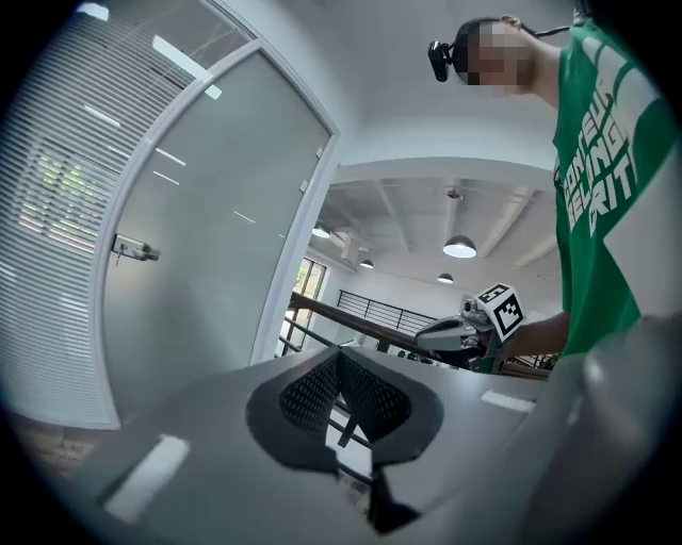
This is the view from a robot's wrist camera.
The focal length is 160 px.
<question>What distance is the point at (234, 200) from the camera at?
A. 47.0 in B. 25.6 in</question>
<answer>B</answer>
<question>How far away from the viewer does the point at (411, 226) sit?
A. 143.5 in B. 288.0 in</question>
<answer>A</answer>
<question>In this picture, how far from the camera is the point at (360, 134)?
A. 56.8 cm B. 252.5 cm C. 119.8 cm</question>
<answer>C</answer>
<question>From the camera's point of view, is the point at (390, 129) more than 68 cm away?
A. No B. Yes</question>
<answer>B</answer>
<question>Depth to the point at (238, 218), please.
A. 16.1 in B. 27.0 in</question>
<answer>B</answer>
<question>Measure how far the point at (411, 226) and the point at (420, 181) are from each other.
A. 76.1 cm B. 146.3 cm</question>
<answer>B</answer>
